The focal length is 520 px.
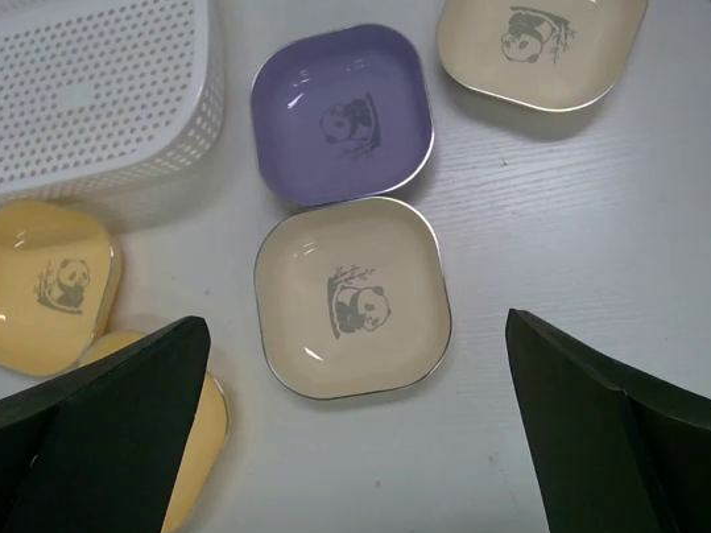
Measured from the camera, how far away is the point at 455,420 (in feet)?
1.283

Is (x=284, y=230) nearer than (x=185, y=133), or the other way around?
(x=185, y=133)

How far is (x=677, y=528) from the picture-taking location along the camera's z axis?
0.215 feet

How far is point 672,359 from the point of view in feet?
1.195

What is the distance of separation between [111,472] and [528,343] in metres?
0.095

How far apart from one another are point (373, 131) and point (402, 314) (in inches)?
6.11

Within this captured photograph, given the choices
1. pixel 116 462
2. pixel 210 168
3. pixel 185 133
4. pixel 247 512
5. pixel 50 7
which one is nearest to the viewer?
pixel 116 462

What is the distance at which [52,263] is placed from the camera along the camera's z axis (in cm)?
48.4

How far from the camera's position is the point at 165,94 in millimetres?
480

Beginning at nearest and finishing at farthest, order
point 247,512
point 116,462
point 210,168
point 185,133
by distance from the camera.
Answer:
point 116,462
point 185,133
point 247,512
point 210,168

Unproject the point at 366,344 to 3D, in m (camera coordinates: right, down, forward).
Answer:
(0.009, 0.062, 0.412)

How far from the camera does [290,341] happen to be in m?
0.421

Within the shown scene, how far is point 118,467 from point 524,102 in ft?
1.289

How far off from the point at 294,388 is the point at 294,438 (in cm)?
4.2

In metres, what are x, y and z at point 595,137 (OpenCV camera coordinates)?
(0.187, -0.100, 0.396)

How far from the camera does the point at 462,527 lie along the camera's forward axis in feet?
1.247

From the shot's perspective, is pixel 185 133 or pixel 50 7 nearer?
pixel 185 133

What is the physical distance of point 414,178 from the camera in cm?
42.3

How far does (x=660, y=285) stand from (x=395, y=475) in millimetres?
242

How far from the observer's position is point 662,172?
0.382m

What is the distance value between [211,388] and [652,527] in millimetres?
384

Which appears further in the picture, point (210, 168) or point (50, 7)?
point (50, 7)

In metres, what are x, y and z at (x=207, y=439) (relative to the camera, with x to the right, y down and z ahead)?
(-0.114, 0.134, 0.409)
